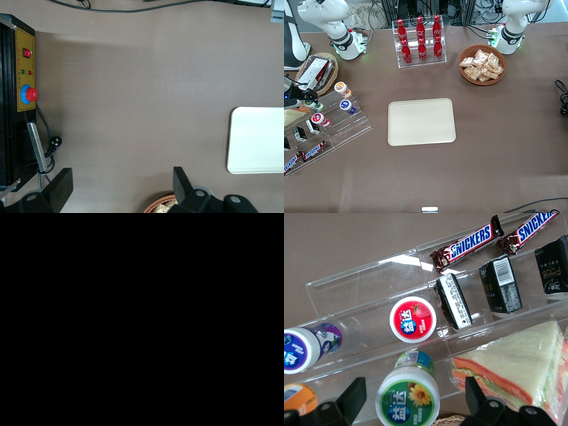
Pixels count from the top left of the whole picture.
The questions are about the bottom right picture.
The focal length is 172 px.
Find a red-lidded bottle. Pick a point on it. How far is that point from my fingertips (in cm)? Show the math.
Where the fingertips would meet: at (417, 378), depth ≈ 15.5 cm
Red-lidded bottle: at (413, 319), depth ≈ 19.9 cm
Ahead = object depth − fingertip depth = 19.9 − 15.5 = 4.4 cm
Right of the fingertips ≈ -0.7 cm
Down from the fingertips ≈ -5.3 cm
Straight-line distance = √(ahead² + right² + down²) = √(4.4² + (-0.7)² + (-5.3)²) = 6.9 cm
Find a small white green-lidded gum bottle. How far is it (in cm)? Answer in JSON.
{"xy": [408, 396], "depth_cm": 14.2}
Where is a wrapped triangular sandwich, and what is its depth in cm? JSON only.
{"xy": [514, 362], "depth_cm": 15.7}
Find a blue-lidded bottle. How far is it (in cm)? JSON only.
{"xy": [301, 348], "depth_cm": 20.0}
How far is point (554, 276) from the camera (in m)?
0.241
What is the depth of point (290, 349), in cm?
20.0
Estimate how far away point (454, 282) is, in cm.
22.2
